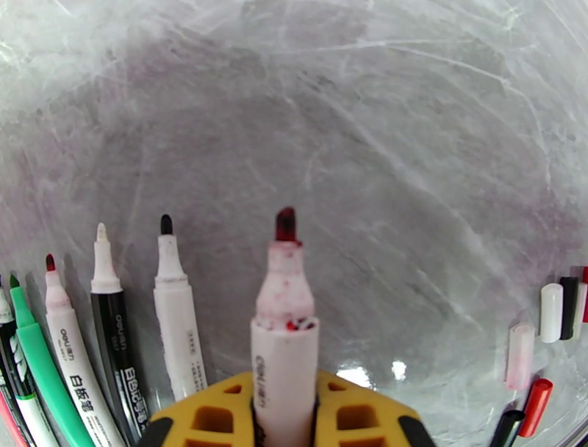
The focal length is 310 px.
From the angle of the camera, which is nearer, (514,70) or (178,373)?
(178,373)

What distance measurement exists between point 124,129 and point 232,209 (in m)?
0.061

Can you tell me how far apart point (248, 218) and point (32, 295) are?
0.394 feet

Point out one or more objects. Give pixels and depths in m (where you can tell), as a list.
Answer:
- pen caps (551, 312)
- grey marble table (367, 147): 0.119 m
- white-barrelled red marker (284, 345): 0.060 m

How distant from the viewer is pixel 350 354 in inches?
4.64

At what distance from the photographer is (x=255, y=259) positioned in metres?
0.116

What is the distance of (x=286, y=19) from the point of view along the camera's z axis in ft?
0.388

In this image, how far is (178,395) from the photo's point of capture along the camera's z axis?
101 millimetres

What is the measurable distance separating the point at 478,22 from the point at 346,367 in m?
0.211

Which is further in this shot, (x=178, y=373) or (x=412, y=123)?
(x=412, y=123)

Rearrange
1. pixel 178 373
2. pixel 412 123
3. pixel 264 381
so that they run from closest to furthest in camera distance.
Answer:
pixel 264 381, pixel 178 373, pixel 412 123

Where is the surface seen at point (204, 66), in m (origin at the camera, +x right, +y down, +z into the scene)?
(-0.036, -0.072, 0.116)

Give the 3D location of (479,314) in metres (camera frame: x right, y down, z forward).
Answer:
(0.092, 0.040, 0.122)

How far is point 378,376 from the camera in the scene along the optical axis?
0.388ft

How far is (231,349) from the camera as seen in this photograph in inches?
4.53

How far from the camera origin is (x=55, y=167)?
11.1 cm

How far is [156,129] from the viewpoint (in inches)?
4.51

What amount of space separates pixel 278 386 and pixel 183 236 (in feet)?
0.241
